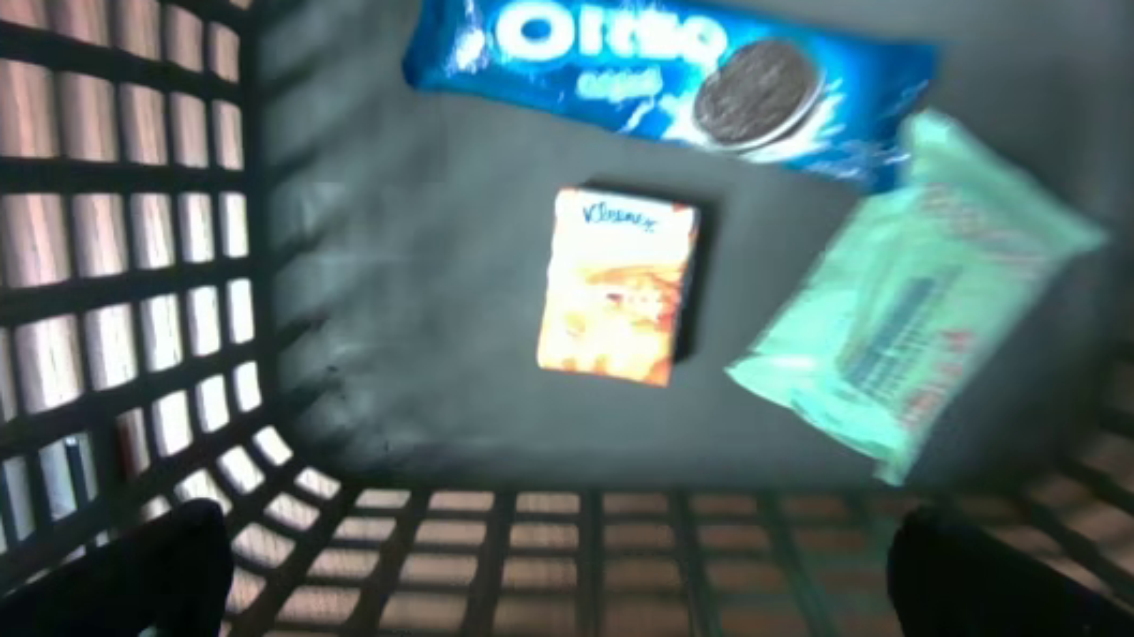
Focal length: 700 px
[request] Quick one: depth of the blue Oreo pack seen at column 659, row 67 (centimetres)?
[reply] 26.7 centimetres
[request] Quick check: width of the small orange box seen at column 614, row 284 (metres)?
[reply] 0.053 metres
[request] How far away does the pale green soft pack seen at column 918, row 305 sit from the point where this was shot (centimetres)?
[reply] 27.1 centimetres
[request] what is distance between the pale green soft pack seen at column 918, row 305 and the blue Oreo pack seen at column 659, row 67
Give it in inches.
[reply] 5.4 inches
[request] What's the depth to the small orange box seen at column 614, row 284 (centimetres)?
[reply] 27.2 centimetres
